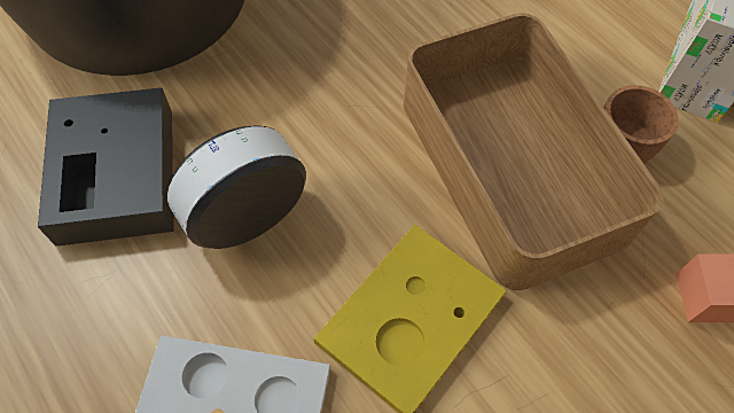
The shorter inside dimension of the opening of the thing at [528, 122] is 0.101 m.
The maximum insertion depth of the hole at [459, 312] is 0.009 m.
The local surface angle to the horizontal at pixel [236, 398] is 0 deg.
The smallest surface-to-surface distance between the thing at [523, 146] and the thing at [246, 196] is 0.095 m.
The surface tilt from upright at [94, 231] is 0 deg.
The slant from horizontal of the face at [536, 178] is 0 deg.
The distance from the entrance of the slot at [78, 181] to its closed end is 0.027 m.
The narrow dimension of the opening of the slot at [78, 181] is 0.022 m.
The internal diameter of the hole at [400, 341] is 0.031 m.
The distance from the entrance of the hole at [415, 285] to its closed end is 0.003 m.
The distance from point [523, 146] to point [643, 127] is 0.095 m.
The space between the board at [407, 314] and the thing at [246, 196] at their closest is 0.069 m.
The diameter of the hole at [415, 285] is 0.013 m.
